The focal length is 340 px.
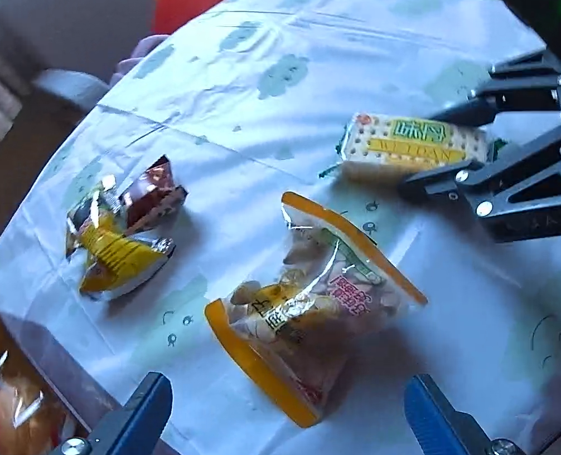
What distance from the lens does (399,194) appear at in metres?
0.190

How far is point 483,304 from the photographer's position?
0.481 ft

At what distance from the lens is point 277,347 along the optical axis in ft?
0.458

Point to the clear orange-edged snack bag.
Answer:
[313, 301]

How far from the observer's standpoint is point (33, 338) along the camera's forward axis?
0.190m

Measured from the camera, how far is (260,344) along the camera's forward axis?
14.0 cm

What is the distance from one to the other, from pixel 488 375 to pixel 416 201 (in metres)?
0.104

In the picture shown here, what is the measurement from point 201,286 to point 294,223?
0.081 meters

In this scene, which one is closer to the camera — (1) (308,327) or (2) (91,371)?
(1) (308,327)

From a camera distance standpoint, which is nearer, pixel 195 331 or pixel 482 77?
pixel 195 331

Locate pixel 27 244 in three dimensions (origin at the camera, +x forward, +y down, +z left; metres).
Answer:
(0.303, 0.007, 0.279)

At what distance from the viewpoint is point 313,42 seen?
1.008 ft

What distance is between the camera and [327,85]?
0.265m

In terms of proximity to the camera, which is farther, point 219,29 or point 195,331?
point 219,29

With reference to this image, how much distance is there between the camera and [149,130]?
31.4 cm

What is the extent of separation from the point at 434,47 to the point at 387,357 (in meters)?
0.267

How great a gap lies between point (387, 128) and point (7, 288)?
39.4 cm

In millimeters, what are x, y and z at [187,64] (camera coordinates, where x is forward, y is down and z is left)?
(361, -195, 108)
